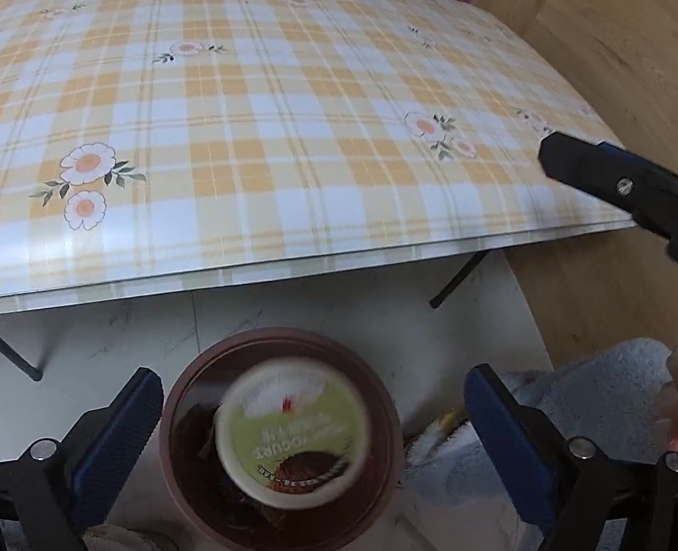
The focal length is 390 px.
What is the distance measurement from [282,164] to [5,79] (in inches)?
11.14

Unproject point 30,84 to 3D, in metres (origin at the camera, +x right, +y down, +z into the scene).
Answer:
(-0.262, -0.163, 0.220)

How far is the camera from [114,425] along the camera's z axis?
0.08 m

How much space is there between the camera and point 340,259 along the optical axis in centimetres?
24.6

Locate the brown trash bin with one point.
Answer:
[187,477]

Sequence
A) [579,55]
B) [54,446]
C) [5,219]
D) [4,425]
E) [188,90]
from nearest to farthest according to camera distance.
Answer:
[54,446] < [5,219] < [188,90] < [4,425] < [579,55]

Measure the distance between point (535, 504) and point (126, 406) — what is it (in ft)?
0.34

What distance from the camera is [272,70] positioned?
299mm

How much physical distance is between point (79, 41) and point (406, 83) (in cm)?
33.7

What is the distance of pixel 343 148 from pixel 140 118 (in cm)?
15.1

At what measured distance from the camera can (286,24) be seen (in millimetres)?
360

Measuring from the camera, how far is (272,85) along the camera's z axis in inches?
11.35

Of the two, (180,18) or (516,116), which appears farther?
(516,116)

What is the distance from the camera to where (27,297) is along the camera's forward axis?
17.2 cm

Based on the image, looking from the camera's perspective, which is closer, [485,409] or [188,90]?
[485,409]

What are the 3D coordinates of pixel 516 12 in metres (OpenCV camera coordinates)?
(0.440, -0.619, 0.694)

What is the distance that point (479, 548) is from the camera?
576mm

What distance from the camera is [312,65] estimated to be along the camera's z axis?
0.32 meters
